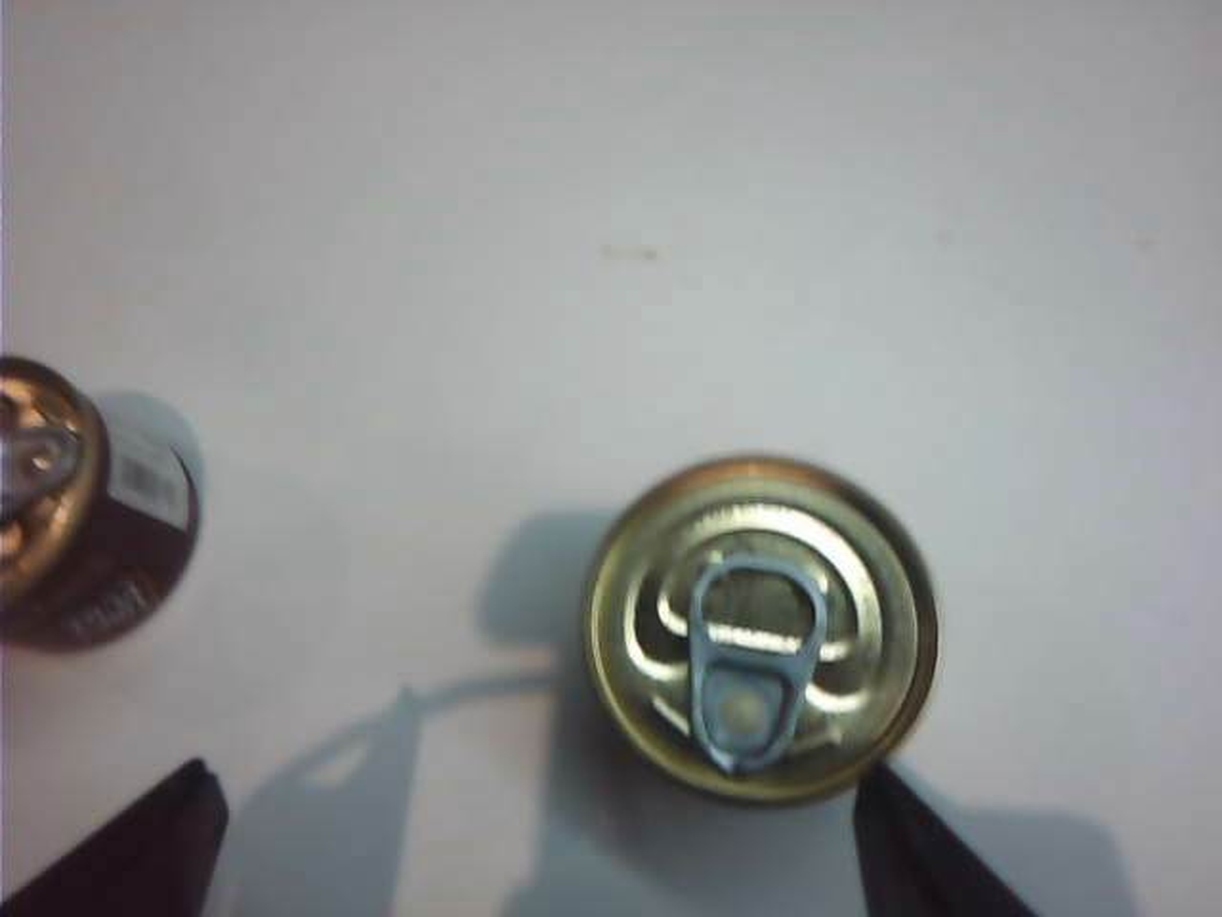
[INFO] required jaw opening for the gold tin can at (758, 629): 5 cm
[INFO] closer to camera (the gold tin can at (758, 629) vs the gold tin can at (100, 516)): The gold tin can at (758, 629)
